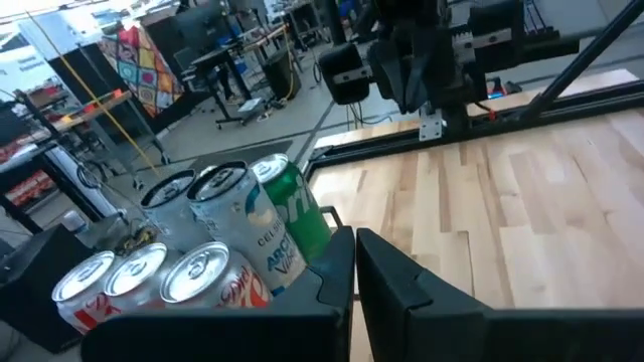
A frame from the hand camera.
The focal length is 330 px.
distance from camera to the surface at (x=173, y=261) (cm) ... 26.3
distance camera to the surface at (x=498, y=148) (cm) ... 65.7
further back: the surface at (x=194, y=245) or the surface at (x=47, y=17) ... surface at (x=47, y=17)
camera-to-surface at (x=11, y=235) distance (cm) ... 236.1
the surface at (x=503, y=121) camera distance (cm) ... 69.2
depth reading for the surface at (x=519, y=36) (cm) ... 27.8
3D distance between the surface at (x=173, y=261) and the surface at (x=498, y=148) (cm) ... 63.2
